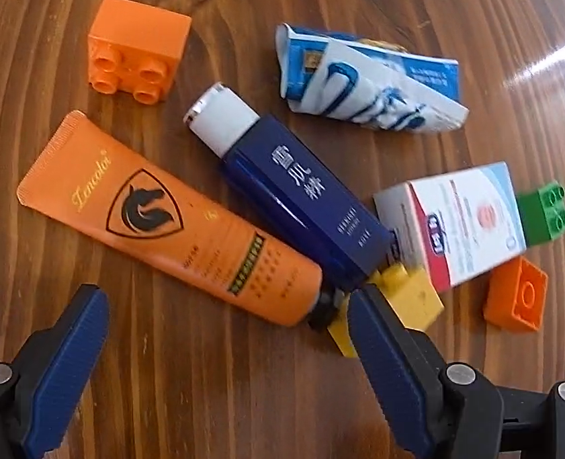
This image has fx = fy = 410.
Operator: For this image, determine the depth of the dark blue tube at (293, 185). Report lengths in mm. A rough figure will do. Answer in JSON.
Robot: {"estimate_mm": 126}
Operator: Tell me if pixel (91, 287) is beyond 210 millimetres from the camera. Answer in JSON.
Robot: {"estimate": false}
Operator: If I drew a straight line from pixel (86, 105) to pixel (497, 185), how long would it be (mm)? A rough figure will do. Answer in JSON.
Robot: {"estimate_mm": 168}
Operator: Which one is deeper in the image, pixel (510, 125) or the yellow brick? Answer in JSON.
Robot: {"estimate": "pixel (510, 125)"}
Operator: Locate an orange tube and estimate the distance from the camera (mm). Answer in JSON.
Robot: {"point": [165, 218], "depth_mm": 112}
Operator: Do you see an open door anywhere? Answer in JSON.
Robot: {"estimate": false}
